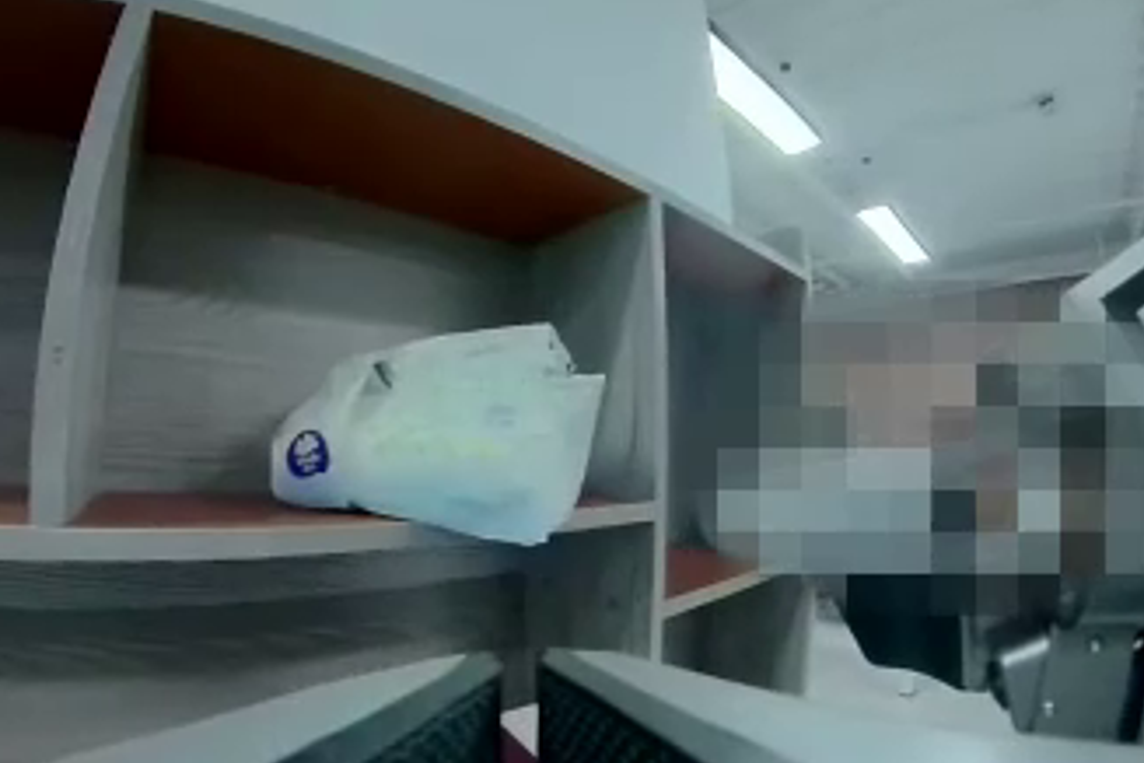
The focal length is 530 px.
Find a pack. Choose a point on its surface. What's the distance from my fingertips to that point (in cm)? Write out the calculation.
Where the fingertips would meet: pixel (539, 647), depth ≈ 11.0 cm
Pack: pixel (442, 435), depth ≈ 21.4 cm
Forward = object depth - fingertip depth = 21.4 - 11.0 = 10.4 cm
Right of the fingertips ≈ -3.3 cm
Down from the fingertips ≈ -4.1 cm
Straight-line distance = sqrt(forward^2 + right^2 + down^2) = sqrt(10.4^2 + (-3.3)^2 + (-4.1)^2) = 11.7 cm
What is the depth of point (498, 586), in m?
0.399
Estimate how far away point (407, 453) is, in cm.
21.5
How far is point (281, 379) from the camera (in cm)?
31.6
